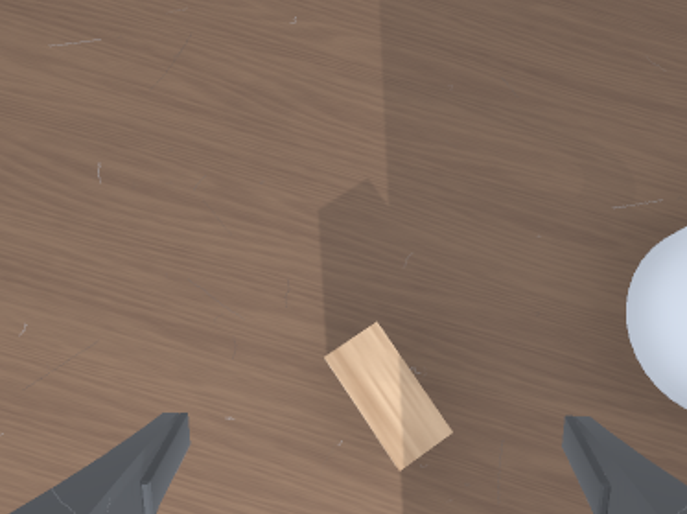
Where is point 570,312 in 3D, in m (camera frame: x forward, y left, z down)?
(0.281, -0.097, 0.024)

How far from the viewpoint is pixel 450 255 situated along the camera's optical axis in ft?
0.942

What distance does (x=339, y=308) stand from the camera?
283 mm

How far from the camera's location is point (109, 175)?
0.977 feet

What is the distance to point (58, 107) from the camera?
0.305 meters

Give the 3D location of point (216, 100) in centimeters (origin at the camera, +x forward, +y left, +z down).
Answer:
(30.5, 5.6, -7.0)

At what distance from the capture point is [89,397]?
277 mm

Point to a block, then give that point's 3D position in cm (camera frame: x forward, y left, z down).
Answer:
(387, 395), at (24.7, -1.7, 5.1)

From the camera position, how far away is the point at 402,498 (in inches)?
10.44

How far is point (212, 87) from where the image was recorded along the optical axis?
306 millimetres

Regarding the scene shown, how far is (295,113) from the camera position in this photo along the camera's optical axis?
303 mm
